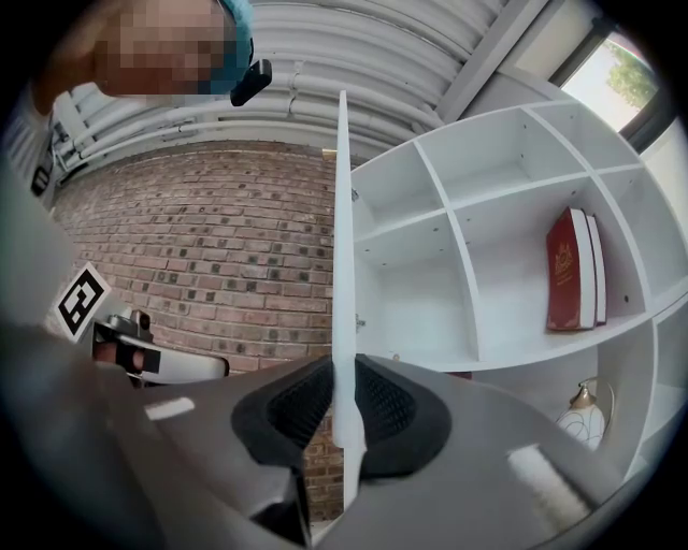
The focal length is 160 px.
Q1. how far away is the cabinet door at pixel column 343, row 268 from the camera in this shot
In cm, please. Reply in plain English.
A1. Roughly 12.4 cm from the viewpoint.

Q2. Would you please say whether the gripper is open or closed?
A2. The gripper is closed on the edge of a white panel.

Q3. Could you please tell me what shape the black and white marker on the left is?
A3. The marker is square.

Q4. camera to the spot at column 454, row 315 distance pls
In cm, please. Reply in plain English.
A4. Approximately 43.2 cm.

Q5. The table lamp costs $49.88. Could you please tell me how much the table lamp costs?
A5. The table lamp costs $49.88.

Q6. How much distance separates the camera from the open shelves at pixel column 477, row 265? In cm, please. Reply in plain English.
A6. The camera is 42.3 cm from the open shelves at pixel column 477, row 265.

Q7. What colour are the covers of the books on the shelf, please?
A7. Dark red

